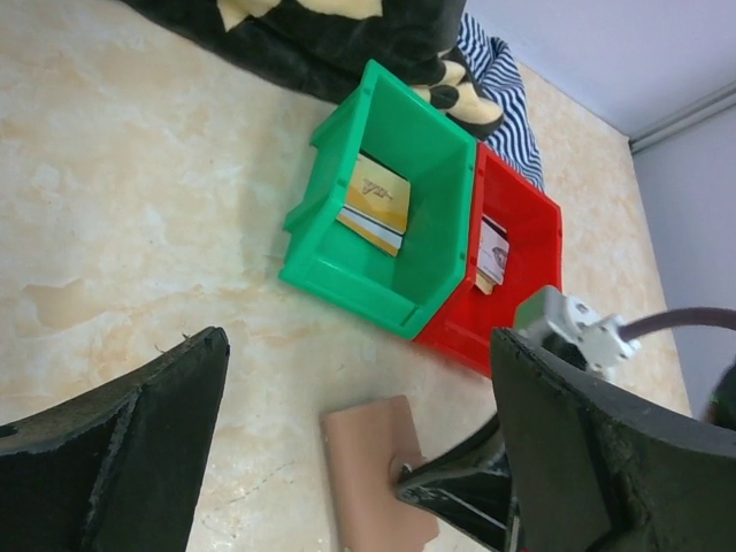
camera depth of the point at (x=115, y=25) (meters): 0.35
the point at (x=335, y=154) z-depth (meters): 0.36
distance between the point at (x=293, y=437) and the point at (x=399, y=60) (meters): 0.31
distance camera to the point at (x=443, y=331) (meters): 0.39
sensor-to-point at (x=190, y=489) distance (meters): 0.12
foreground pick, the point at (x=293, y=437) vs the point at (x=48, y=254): point at (x=48, y=254)
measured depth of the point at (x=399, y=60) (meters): 0.41
